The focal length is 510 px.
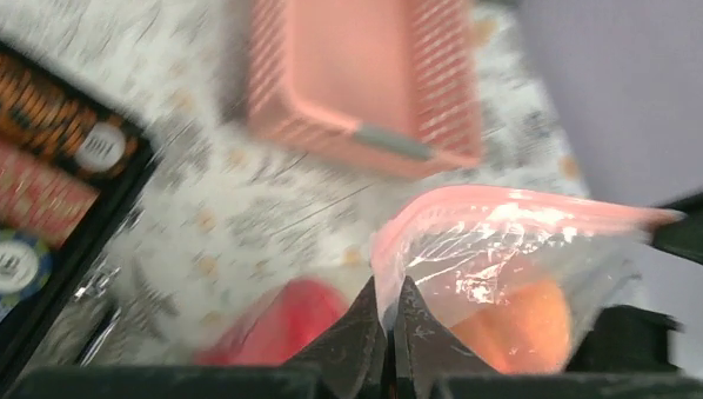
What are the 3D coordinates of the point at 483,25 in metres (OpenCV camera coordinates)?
(0.186, -0.243, 0.701)

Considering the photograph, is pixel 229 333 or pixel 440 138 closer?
pixel 229 333

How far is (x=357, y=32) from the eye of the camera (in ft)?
1.782

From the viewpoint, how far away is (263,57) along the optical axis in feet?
1.355

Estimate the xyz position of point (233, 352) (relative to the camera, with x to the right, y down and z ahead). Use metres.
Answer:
(-0.082, 0.107, 0.358)

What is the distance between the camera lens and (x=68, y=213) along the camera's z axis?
299mm

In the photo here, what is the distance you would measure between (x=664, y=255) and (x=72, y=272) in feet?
2.539

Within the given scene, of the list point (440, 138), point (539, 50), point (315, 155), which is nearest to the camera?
point (315, 155)

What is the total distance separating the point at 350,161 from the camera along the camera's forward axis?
1.576ft

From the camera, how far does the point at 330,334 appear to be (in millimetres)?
95

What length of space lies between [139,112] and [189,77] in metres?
0.053

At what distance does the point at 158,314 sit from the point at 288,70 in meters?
0.192

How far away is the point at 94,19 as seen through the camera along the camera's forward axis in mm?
388

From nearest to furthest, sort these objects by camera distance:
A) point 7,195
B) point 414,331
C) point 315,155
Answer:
1. point 414,331
2. point 7,195
3. point 315,155

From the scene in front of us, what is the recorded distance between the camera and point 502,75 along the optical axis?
27.25 inches

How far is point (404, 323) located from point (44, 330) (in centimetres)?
25.3

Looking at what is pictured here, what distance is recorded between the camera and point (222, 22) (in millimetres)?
452

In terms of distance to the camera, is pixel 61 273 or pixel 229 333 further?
pixel 229 333

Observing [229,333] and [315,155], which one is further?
[315,155]

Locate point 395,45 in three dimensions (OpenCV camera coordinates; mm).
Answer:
(51, -173, 573)

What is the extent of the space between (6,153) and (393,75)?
14.58 inches

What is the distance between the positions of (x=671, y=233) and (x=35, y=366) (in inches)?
14.35

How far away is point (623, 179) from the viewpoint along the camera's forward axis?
2.436ft
